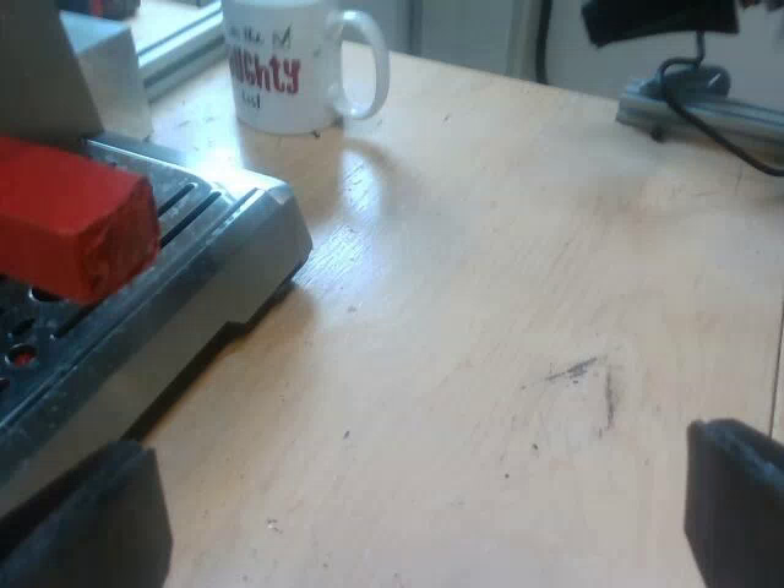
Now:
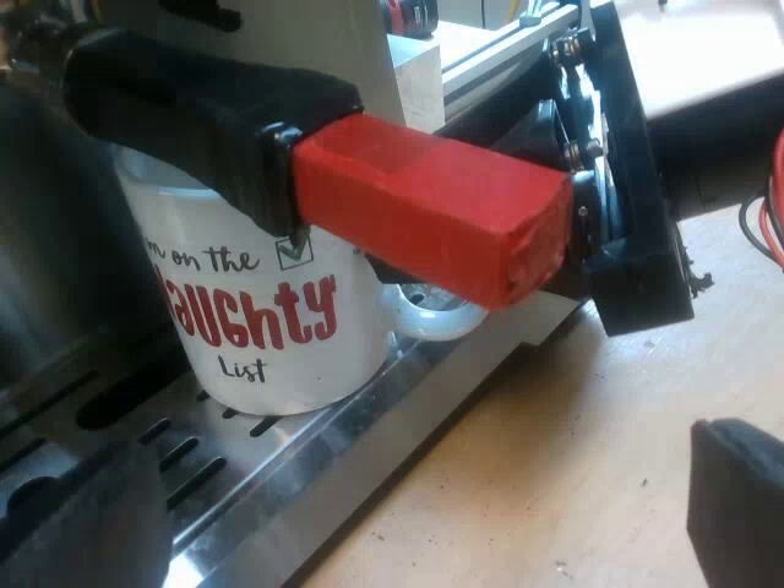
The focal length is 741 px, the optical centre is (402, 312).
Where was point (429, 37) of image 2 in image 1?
[129, 15]
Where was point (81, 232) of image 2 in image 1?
out of view
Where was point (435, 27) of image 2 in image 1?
[138, 5]
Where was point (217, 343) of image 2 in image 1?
out of view
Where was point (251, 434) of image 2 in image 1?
out of view
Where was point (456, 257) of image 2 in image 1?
[39, 258]
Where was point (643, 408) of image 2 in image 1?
[346, 369]
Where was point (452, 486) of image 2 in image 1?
[168, 469]
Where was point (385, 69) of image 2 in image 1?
[64, 54]
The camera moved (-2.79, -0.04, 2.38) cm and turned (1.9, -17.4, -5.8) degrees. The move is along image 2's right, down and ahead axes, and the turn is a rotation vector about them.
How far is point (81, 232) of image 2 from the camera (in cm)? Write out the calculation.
Match in image 1: out of view, so can't triangulate
Estimated depth: about 29.0 cm
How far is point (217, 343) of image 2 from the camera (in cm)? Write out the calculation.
Match in image 1: out of view, so can't triangulate
Estimated depth: about 24.9 cm
